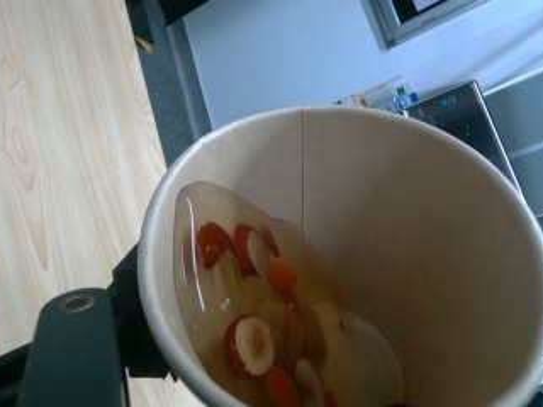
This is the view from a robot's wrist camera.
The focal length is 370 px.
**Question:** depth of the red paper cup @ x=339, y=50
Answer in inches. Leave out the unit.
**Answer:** Not in this picture.

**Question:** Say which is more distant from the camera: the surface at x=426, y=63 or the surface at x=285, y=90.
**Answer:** surface at x=285, y=90

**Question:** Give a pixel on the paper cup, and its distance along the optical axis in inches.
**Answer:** x=345, y=255, 5.2 inches

